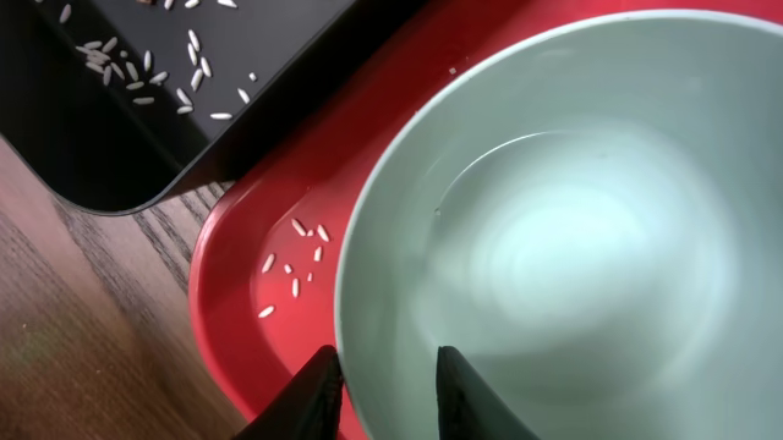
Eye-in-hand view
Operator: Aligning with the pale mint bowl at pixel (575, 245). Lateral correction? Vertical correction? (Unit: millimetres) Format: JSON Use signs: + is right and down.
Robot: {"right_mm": 58, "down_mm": -13}
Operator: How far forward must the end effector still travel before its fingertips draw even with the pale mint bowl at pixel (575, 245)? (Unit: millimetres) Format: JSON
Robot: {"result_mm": 36}
